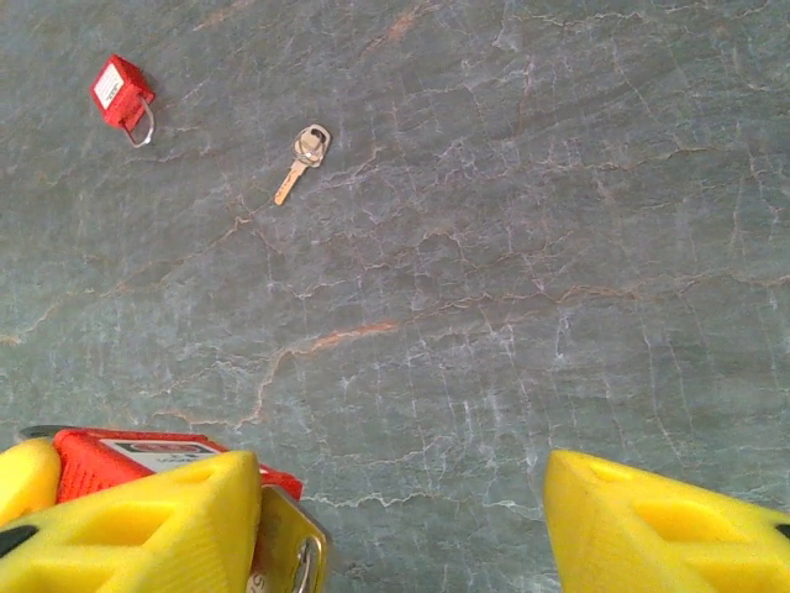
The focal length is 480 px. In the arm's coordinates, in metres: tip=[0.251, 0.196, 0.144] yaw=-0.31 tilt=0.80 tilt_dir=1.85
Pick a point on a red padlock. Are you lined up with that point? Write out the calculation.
Red padlock: pixel (121, 93)
Going straight down, the gripper lands at: (553, 422)
Error right in the picture ~ -0.295 m
Error up in the picture ~ 0.231 m
Picture right, in the arm's axes = (cos(yaw), sin(yaw)) = (cos(-0.31), sin(-0.31)) = (0.952, -0.305)
Picture up, in the arm's axes = (-sin(yaw), cos(yaw)) = (0.305, 0.952)
Move = error right * picture right + error up * picture up = -0.295 * (0.952, -0.305) + 0.231 * (0.305, 0.952) = (-0.210, 0.310) m
Goal = tip + move = (0.251, 0.196) + (-0.210, 0.310) = (0.041, 0.506) m
Length of the move = sqrt((-0.210)**2 + 0.310**2) = 0.374 m
Lined up (within 0.02 m)? 0.374 >= 0.02, so no
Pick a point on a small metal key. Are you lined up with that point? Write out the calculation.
Small metal key: pixel (311, 145)
Going straight down, the gripper lands at: (553, 422)
Error right in the picture ~ -0.127 m
Error up in the picture ~ 0.155 m
Picture right, in the arm's axes = (cos(yaw), sin(yaw)) = (cos(-0.31), sin(-0.31)) = (0.952, -0.305)
Picture up, in the arm's axes = (-sin(yaw), cos(yaw)) = (0.305, 0.952)
Move = error right * picture right + error up * picture up = -0.127 * (0.952, -0.305) + 0.155 * (0.305, 0.952) = (-0.074, 0.186) m
Goal = tip + move = (0.251, 0.196) + (-0.074, 0.186) = (0.177, 0.382) m
Length of the move = sqrt((-0.074)**2 + 0.186**2) = 0.200 m
Lined up (within 0.02 m)? 0.200 >= 0.02, so no
